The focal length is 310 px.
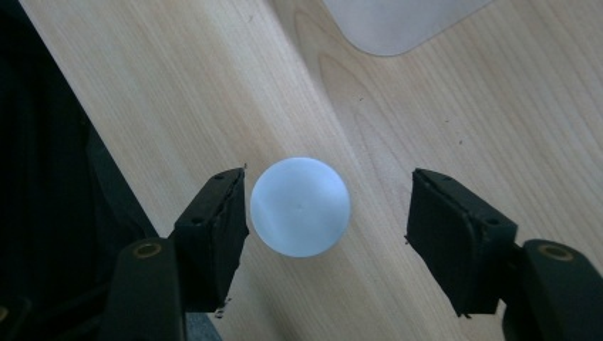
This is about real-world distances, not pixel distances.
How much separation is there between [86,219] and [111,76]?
0.122 metres

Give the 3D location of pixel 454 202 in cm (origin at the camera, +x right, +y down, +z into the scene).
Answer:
(3.9, 0.8, 7.9)

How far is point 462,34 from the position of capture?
0.578 ft

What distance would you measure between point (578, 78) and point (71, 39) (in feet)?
0.962

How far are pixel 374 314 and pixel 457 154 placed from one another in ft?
0.341

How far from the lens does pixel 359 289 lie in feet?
0.583

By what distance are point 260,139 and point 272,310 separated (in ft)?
0.324

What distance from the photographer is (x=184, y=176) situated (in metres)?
0.179

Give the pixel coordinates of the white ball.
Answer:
[299,206]

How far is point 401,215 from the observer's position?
0.177 meters

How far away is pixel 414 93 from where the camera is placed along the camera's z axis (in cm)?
17.7

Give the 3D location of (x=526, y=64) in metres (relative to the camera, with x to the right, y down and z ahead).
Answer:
(0.130, -0.061, 0.176)

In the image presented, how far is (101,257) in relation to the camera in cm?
23.8

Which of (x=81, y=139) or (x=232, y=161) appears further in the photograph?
(x=81, y=139)

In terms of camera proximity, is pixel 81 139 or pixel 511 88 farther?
pixel 81 139

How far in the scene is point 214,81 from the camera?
17.8 centimetres

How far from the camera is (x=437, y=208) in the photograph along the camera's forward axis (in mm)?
84

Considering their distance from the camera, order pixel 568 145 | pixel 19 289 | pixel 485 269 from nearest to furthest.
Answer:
pixel 485 269
pixel 568 145
pixel 19 289
